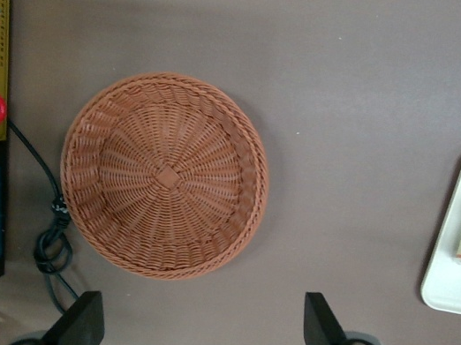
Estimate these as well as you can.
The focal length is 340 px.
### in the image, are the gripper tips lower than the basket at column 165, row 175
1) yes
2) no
1)

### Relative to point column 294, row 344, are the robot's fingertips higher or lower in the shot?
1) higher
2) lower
1)

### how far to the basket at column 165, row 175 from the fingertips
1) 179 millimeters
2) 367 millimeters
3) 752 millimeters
2)

